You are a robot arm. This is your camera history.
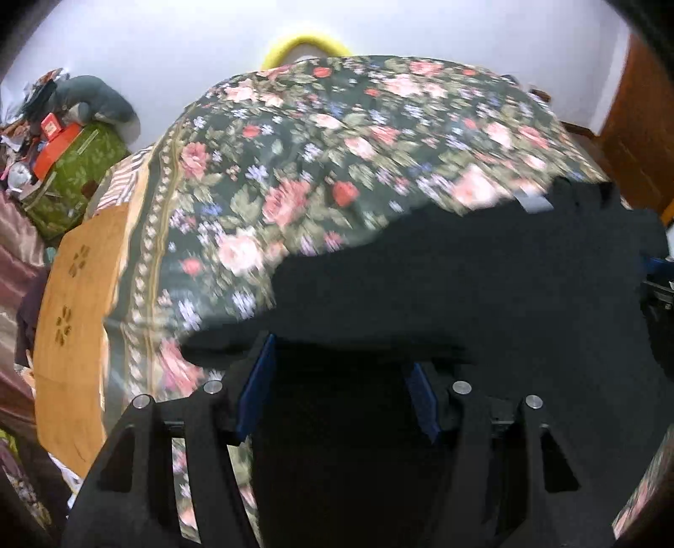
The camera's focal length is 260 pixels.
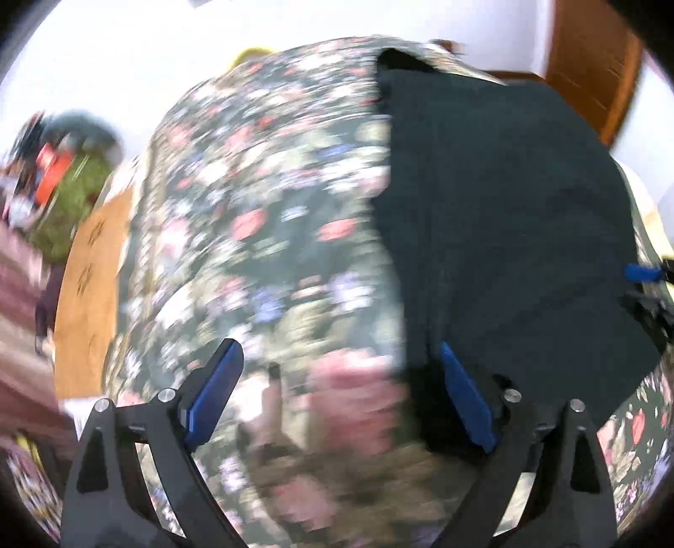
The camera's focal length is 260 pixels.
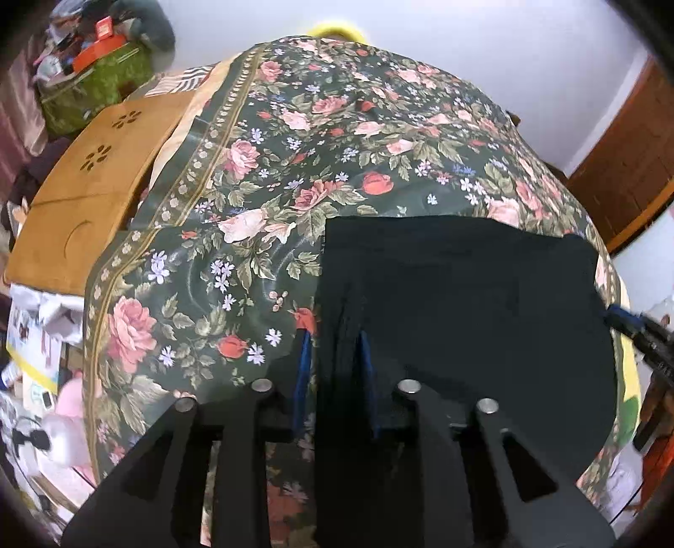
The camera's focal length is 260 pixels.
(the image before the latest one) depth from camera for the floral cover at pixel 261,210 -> approximately 21.4 cm
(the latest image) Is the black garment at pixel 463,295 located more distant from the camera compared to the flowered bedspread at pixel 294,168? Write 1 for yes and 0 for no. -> 0
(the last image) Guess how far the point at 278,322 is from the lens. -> approximately 16.9 cm
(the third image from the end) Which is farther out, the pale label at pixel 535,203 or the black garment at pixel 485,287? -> the pale label
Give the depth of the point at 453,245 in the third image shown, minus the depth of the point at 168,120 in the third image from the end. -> -73.1 cm
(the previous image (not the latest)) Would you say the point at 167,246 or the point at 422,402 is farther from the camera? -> the point at 167,246
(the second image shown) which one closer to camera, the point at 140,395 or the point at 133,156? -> the point at 140,395
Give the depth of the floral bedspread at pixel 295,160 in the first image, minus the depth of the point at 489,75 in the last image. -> -71.5 cm
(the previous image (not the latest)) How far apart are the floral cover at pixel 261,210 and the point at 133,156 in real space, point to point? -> approximately 83.9 cm
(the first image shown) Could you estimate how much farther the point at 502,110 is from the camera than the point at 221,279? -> approximately 4.7 cm
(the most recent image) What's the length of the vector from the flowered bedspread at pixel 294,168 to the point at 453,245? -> approximately 23.1 cm
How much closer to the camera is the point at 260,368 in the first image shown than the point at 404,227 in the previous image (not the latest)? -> 6.6 cm
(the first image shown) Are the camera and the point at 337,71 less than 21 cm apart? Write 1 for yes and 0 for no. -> 0
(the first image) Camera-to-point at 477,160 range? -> approximately 22.5 cm
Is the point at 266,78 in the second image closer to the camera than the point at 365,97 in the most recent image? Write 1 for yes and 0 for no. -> 0
